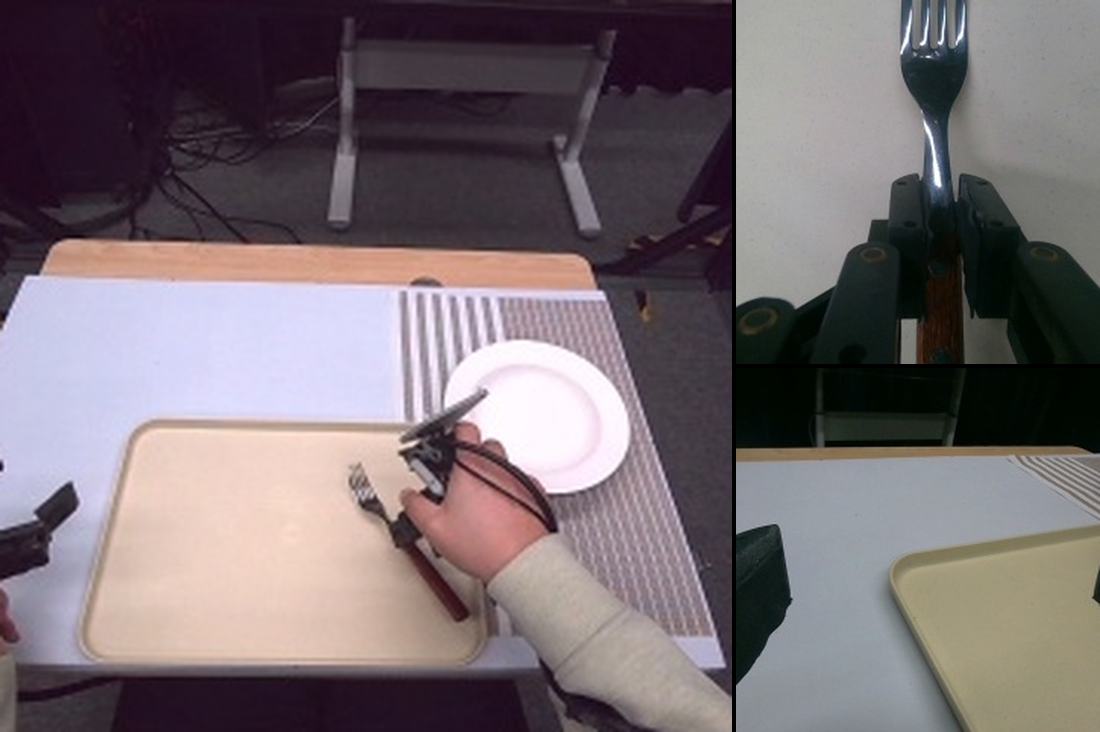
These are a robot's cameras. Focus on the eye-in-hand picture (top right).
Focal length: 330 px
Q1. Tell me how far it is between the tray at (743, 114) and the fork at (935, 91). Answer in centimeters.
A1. 10.4cm

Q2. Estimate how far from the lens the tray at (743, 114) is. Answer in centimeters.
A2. 15.3cm

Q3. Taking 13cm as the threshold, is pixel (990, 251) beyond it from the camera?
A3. no

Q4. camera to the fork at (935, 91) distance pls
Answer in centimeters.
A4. 9.9cm

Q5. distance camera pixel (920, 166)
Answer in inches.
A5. 5.0in

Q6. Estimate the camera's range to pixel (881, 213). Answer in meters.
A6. 0.136m

